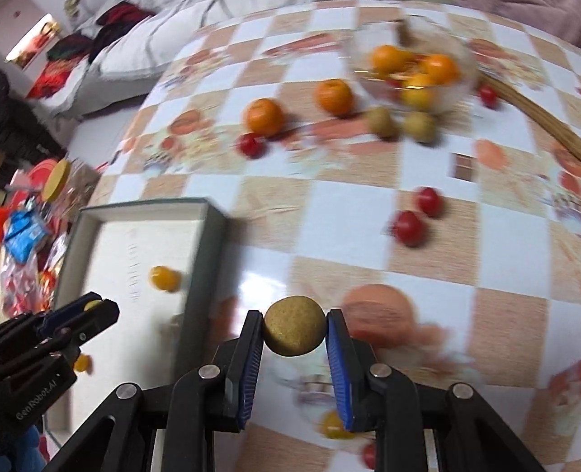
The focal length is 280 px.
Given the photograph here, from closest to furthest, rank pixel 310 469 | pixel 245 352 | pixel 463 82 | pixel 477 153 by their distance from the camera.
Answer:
pixel 245 352
pixel 310 469
pixel 463 82
pixel 477 153

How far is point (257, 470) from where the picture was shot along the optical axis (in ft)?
0.49

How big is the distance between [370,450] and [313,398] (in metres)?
0.05

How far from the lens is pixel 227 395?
0.07 meters

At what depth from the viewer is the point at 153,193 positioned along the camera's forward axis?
279mm

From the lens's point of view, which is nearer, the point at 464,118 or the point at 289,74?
the point at 464,118

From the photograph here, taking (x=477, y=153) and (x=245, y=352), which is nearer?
(x=245, y=352)

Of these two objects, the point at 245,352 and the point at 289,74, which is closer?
the point at 245,352

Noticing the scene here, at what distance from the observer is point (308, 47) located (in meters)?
0.30

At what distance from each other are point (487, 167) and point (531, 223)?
5.8 centimetres

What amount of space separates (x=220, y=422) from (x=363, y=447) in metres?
0.13

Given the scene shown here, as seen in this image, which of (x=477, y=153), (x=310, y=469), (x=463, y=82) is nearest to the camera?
(x=310, y=469)

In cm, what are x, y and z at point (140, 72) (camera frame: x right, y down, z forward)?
(-69.6, -77.2, 99.6)

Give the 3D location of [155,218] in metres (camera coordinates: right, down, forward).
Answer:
(-0.133, -0.019, 0.252)

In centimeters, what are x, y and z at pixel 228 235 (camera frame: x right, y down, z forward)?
(-5.1, -0.1, 22.7)

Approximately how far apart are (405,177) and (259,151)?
132 mm

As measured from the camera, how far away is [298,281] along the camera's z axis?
194mm

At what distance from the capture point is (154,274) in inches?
8.18

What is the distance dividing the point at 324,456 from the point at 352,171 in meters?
0.21

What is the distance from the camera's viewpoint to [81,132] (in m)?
1.80

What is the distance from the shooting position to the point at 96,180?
0.54 metres

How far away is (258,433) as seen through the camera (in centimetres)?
16.0

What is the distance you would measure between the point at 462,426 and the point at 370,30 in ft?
1.01
